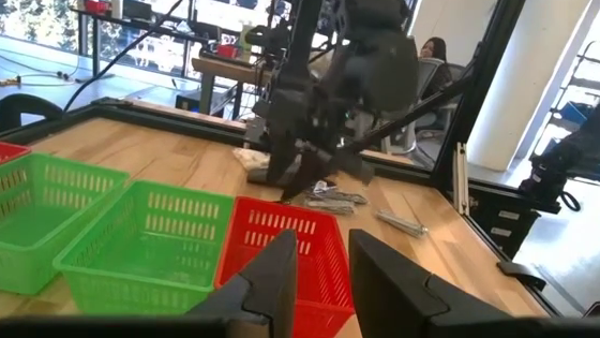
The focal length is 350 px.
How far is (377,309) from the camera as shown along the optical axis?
78mm

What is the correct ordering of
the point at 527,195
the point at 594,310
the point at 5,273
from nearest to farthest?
1. the point at 5,273
2. the point at 594,310
3. the point at 527,195

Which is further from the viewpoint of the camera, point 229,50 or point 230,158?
point 229,50

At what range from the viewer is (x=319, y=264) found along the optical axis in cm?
37.1

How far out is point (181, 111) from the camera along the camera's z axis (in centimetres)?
83.4

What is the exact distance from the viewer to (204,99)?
1945 mm

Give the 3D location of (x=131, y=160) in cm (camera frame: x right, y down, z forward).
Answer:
(-26.6, -1.3, 54.2)

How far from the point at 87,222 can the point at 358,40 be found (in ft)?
1.063

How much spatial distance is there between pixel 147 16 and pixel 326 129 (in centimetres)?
397.8

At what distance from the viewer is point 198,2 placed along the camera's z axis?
11.624 feet

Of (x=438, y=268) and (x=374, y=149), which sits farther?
(x=374, y=149)

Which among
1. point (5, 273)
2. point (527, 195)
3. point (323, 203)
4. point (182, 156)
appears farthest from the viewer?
point (527, 195)

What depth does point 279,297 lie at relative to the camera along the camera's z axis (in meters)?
0.063

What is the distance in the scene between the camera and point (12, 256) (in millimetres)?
244

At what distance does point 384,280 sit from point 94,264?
29.1 cm

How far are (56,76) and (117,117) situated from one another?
157.65 inches

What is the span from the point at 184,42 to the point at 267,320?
407.5 centimetres

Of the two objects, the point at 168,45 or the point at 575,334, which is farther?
the point at 168,45

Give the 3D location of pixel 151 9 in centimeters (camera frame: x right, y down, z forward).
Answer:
(-156.3, -167.9, 366.7)

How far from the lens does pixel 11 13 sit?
3834 mm

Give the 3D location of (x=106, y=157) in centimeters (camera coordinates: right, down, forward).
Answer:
(-29.9, -1.8, 53.0)

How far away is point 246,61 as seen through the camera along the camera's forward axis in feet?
6.728

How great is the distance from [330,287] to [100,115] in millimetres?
605
